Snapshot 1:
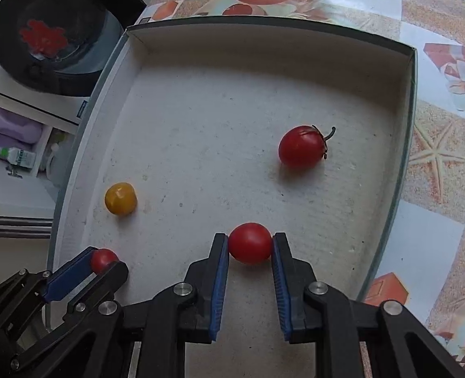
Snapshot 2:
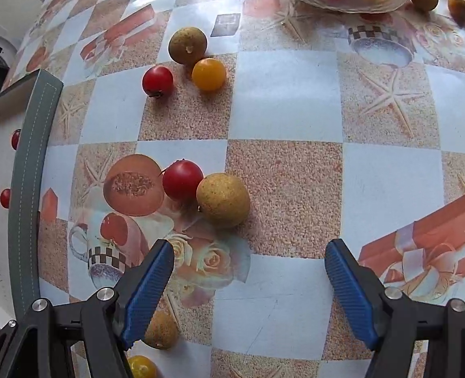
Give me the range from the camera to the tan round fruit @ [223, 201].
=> Approximately 11.6 cm
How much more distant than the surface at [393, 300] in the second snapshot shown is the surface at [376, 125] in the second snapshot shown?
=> Approximately 5.9 cm
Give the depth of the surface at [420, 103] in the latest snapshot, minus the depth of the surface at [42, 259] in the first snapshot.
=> -39.5 cm
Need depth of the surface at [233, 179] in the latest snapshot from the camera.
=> Approximately 12.2 cm
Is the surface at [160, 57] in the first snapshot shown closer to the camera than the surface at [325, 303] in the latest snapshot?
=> No
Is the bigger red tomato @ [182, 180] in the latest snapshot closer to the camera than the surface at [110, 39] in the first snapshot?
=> Yes
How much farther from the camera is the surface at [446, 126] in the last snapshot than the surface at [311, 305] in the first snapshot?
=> 3.8 cm
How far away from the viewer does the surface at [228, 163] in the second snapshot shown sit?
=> Approximately 14.3 cm
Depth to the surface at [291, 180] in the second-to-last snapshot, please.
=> Approximately 13.3 cm
